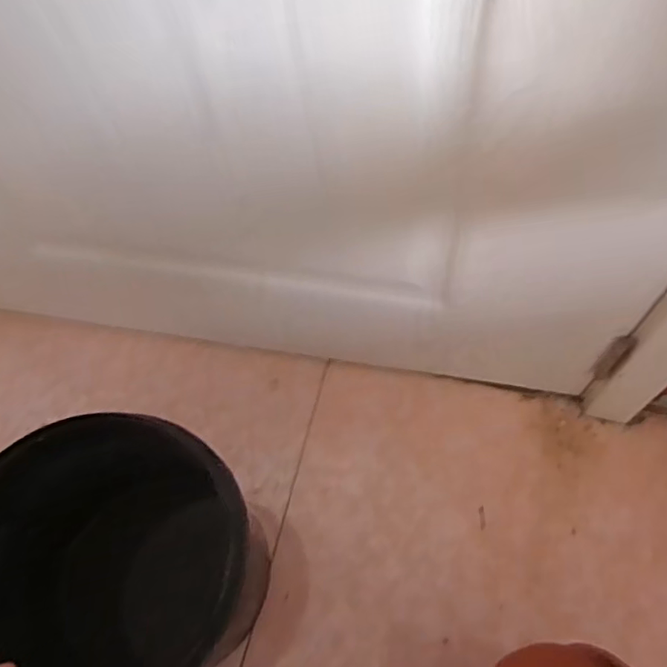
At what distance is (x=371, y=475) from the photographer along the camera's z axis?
79.0cm

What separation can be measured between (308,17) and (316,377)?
21.27 inches

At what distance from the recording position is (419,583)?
0.73 metres

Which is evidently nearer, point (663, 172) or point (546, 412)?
point (663, 172)

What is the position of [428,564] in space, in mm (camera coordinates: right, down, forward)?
(123, 294, 743)

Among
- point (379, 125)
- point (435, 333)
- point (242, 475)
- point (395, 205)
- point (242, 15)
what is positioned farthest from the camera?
point (242, 475)

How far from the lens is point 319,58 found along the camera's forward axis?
41.1cm

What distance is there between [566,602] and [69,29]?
0.77m

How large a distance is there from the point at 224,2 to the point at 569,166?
0.26m

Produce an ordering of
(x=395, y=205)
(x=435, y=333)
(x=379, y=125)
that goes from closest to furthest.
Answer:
(x=379, y=125) < (x=395, y=205) < (x=435, y=333)

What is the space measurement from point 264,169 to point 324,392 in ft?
1.27

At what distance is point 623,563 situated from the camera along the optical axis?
0.72 m

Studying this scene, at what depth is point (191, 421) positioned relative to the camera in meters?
0.88

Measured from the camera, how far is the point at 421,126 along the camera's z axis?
442 millimetres

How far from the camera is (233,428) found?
0.83 metres

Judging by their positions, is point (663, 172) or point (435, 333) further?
point (435, 333)

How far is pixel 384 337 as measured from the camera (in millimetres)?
768

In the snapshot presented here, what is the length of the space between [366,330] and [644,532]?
0.45 m

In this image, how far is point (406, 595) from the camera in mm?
726

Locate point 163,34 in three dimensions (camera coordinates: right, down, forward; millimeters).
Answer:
(-113, -203, 428)

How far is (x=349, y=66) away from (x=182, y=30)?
0.11 m

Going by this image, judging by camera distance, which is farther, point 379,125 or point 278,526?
point 278,526

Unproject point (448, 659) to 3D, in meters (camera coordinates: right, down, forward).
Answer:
(0.138, 0.387, 0.685)
